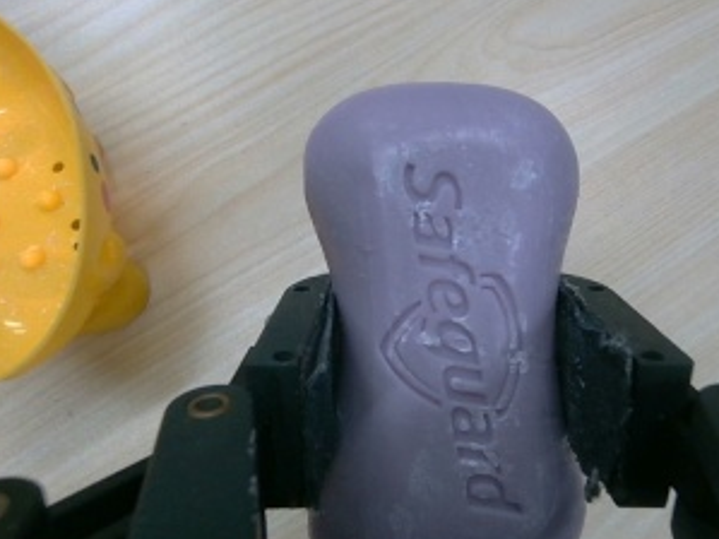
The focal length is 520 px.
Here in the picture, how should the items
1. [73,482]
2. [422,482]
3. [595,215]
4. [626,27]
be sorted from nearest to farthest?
1. [422,482]
2. [73,482]
3. [595,215]
4. [626,27]

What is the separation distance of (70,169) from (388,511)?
0.171 metres

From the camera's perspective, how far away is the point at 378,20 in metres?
0.236

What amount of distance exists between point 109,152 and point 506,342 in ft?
0.641

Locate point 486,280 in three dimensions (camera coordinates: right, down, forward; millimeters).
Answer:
(20, 2, 79)

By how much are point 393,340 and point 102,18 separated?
23.1cm

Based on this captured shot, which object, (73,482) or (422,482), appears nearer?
(422,482)

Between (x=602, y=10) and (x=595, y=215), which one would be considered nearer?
(x=595, y=215)

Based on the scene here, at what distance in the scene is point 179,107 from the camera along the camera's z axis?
225 mm

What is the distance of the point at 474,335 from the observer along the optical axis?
0.079 meters

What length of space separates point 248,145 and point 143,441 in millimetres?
119

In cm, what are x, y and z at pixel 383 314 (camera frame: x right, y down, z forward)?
(0.4, 0.7, 8.2)

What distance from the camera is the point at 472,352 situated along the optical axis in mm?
79

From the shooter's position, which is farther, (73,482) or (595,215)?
(595,215)

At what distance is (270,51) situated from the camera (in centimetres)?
23.2

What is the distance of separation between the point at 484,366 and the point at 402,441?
0.056 ft

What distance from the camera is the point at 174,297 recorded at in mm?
201

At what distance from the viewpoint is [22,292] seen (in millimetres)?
181

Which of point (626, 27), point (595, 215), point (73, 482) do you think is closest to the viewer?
point (73, 482)

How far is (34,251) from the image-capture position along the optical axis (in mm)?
184

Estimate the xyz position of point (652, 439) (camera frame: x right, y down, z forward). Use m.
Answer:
(0.040, 0.023, 0.067)

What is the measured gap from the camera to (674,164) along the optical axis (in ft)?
0.695

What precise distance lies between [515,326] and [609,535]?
0.456 ft
